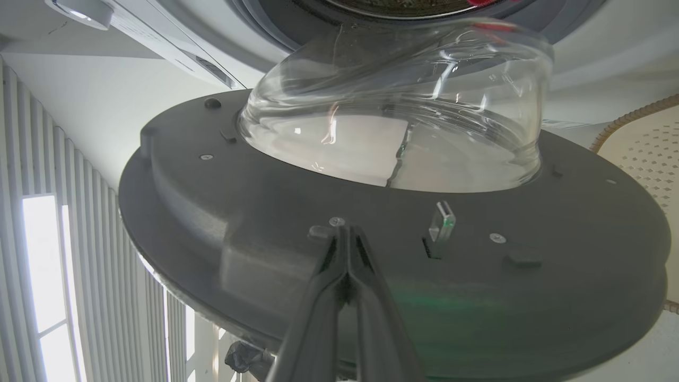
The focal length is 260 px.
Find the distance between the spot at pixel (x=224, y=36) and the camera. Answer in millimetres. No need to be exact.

296 millimeters.

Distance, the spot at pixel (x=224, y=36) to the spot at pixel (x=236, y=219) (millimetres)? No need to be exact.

280 millimeters.

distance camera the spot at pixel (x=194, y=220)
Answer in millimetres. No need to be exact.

131 millimeters.

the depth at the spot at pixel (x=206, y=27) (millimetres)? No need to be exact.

280 millimeters.

